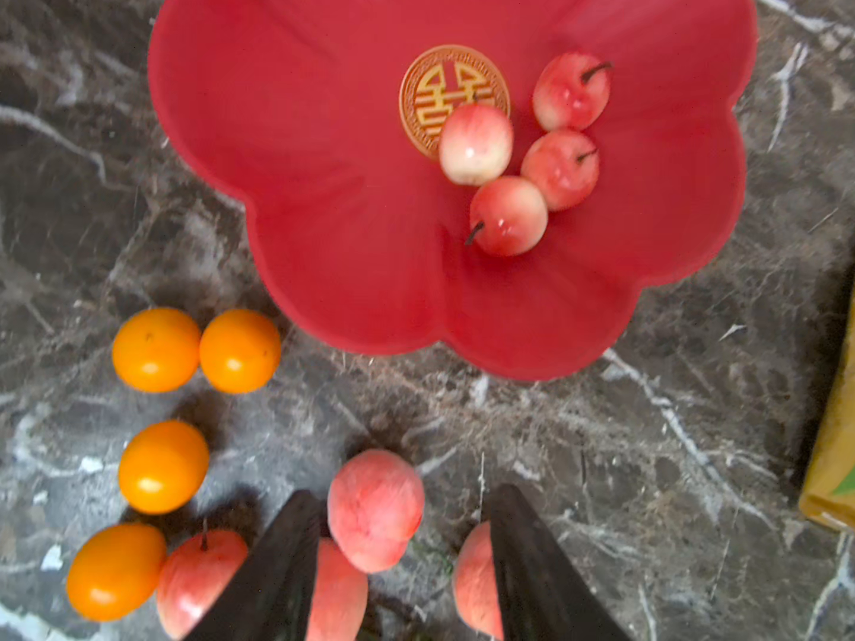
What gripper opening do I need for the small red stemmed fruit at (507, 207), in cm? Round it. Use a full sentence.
The physical width of the small red stemmed fruit at (507, 207) comes out to 3 cm.
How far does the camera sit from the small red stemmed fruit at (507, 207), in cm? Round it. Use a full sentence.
The small red stemmed fruit at (507, 207) lies at roughly 18 cm from the camera.
